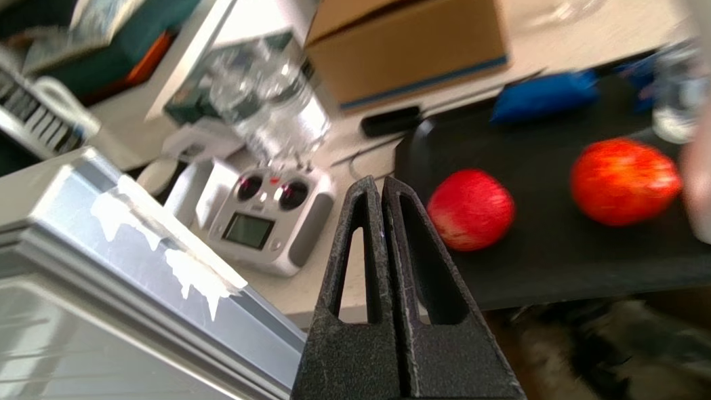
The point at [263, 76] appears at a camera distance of 65 centimeters.
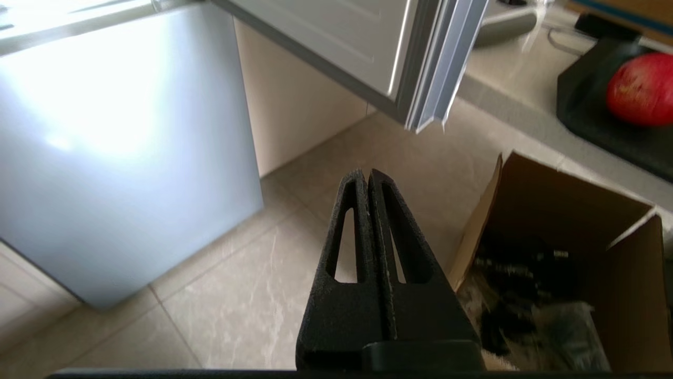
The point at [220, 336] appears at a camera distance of 105 centimeters.
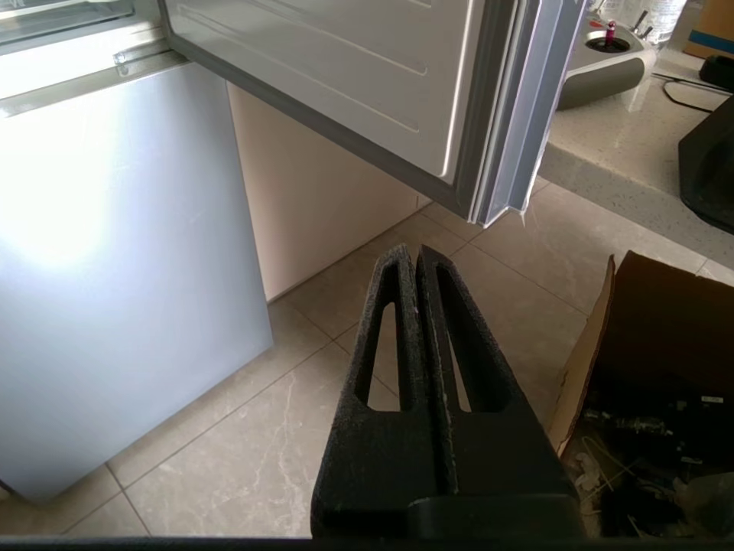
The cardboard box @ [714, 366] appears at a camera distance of 113 centimeters.
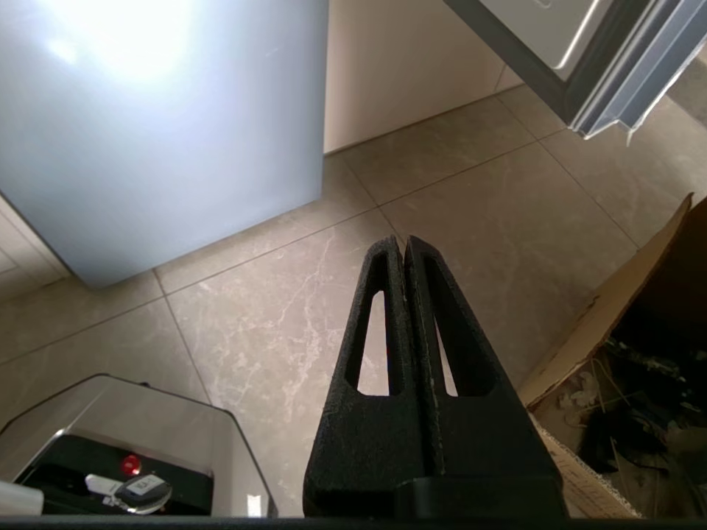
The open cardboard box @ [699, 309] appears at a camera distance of 110 centimeters.
